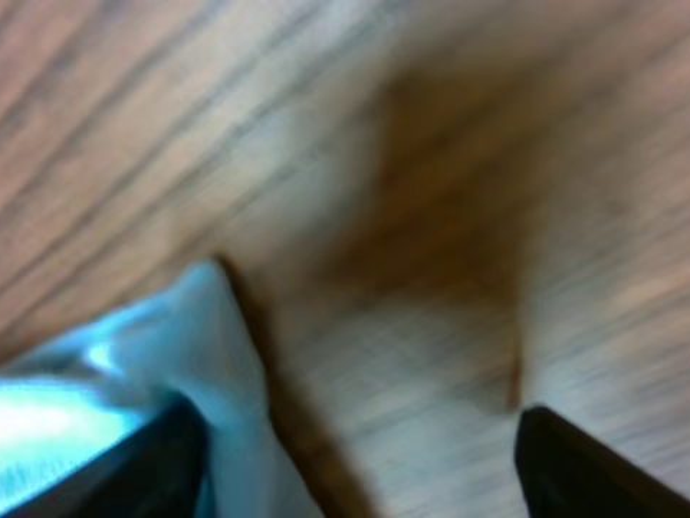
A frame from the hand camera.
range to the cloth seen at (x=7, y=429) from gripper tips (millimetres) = 86
